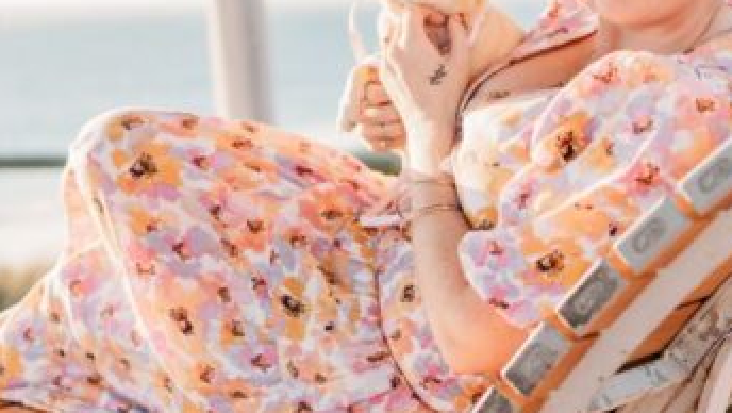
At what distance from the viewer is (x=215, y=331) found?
7.84 feet

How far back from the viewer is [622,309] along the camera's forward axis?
5.86 ft

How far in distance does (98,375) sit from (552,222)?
2.85 ft

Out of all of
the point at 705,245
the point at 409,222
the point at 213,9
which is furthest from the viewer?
the point at 213,9

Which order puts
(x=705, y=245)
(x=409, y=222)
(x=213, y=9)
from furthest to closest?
(x=213, y=9), (x=409, y=222), (x=705, y=245)

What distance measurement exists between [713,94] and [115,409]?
3.37 ft

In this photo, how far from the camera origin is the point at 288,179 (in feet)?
8.33

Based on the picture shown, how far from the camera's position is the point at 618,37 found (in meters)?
2.47

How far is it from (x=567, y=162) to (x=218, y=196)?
602 millimetres

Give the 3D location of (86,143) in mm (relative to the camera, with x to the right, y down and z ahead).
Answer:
(-387, -87, 2468)

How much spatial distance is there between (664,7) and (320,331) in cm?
62

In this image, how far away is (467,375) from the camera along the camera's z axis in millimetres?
2202

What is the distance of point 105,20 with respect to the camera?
3514 centimetres

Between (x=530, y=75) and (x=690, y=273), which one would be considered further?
(x=530, y=75)

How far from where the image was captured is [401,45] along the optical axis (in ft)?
7.67

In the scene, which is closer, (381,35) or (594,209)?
(594,209)

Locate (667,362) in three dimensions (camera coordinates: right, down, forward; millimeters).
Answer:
(319, 166, 1927)

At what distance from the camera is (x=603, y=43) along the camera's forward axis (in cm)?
249

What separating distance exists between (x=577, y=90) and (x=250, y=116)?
91.9 inches

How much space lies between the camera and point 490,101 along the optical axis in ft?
7.76

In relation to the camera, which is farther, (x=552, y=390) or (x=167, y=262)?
(x=167, y=262)

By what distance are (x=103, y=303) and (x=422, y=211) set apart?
62cm

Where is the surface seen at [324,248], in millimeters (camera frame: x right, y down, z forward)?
(-57, 57, 2463)
